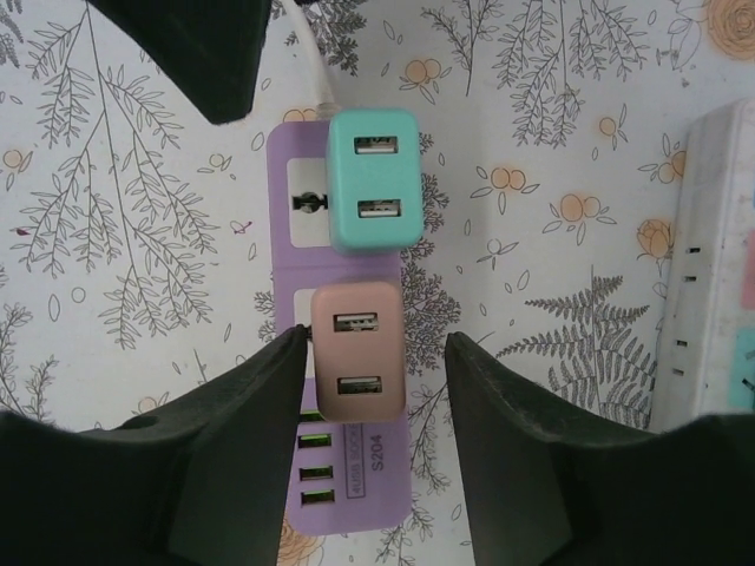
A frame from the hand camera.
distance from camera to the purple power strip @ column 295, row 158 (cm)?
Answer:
17.4 cm or so.
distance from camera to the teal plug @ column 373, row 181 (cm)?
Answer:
13.1 cm or so.
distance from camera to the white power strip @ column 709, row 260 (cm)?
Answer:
19.5 cm or so.
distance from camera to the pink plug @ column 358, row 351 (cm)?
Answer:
13.0 cm or so.
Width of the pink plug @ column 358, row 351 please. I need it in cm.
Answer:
Approximately 2.5 cm.
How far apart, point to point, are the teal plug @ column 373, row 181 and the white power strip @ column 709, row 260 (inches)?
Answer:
About 6.2 in, straight-line.
